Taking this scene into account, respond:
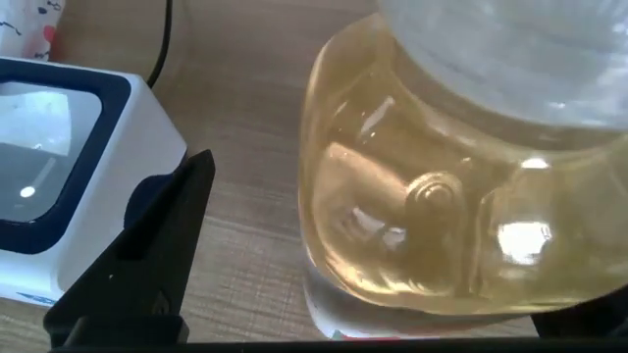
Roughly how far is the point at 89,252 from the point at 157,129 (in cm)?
6.7

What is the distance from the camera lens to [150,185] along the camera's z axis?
0.547 ft

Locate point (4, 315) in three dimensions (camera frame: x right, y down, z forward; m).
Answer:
(-0.158, 0.072, 0.162)

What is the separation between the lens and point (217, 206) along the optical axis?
0.639 ft

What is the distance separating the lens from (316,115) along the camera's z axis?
21.9 cm

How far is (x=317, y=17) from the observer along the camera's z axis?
0.933 ft

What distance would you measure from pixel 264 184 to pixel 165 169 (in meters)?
0.06

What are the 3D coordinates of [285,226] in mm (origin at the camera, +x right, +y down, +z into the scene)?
(-18, 31, 189)

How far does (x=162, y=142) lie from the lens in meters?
0.17

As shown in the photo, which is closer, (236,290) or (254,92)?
(236,290)

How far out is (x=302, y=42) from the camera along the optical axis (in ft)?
0.88

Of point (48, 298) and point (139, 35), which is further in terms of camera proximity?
point (139, 35)

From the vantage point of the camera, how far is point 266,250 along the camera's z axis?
0.595ft

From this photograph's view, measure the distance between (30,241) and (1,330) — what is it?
0.258ft

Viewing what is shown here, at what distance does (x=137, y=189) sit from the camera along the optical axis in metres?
0.16

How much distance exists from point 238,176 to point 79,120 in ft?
0.29

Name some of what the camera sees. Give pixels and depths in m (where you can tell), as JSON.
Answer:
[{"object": "scanner", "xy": [59, 176], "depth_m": 0.135}, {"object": "bottle", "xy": [443, 195]}]

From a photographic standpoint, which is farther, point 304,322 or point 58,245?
point 304,322
